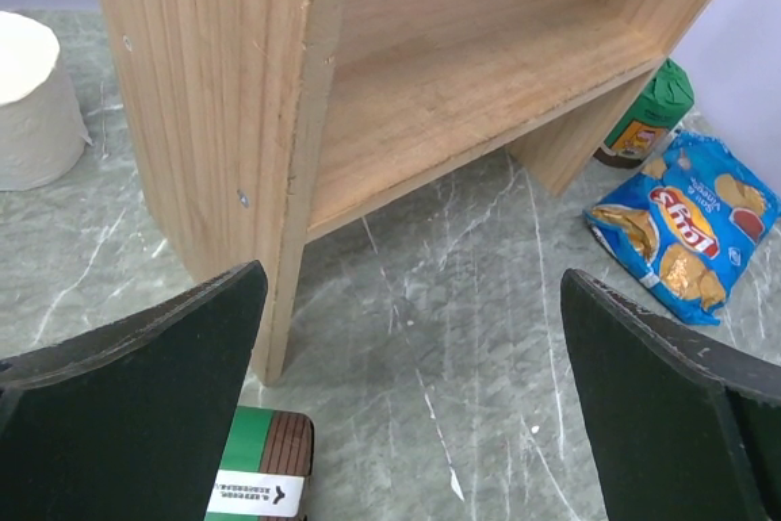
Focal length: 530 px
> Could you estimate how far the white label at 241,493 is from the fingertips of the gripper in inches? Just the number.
8.0
